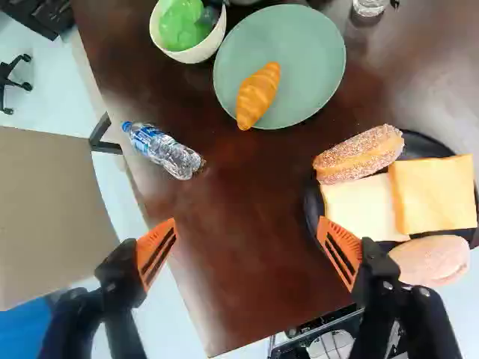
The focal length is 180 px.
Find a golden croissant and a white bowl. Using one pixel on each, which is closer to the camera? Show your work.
Golden croissant: pixel (257, 96), depth ≈ 31.5 cm
White bowl: pixel (197, 52), depth ≈ 35.7 cm
Comparison: 31.5 < 35.7
Closer: golden croissant
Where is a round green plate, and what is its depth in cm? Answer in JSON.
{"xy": [317, 63], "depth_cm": 33.9}
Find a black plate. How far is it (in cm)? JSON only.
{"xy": [432, 146], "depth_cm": 27.8}
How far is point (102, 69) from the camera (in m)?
0.47
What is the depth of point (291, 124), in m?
0.33
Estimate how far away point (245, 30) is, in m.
0.37
